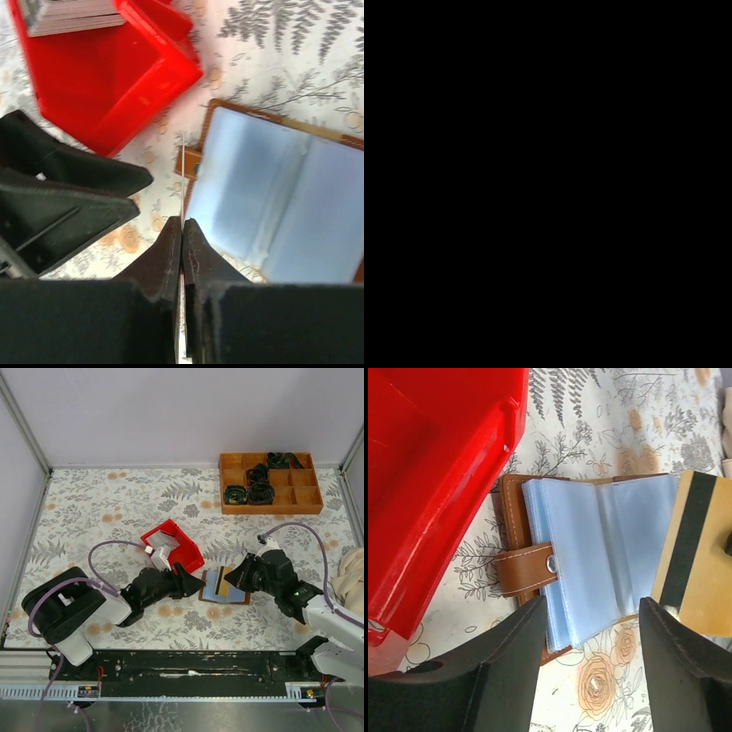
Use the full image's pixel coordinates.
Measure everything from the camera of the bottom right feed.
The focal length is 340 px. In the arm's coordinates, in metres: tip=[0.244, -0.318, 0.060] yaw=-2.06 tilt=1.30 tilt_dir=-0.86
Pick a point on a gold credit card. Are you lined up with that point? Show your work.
Gold credit card: at (724, 572)
Going straight down, the gripper lands at: (518, 609)
Gap right in the picture: about 0.061 m
Gap up in the picture: about 0.020 m
Picture right, in the arm's axes = (cos(yaw), sin(yaw)) = (cos(-2.06), sin(-2.06)) = (-0.470, -0.883)
Picture up, in the arm's axes = (-sin(yaw), cos(yaw)) = (0.883, -0.470)
Move = gap right * picture right + gap up * picture up = 0.061 * (-0.470, -0.883) + 0.020 * (0.883, -0.470) = (-0.011, -0.063) m
Target = tip + move = (0.244, -0.318) + (-0.011, -0.063) = (0.233, -0.381) m
Distance to move = sqrt((-0.011)^2 + (-0.063)^2) = 0.064 m
Lined up (within 0.02 m)? 0.064 >= 0.02, so no
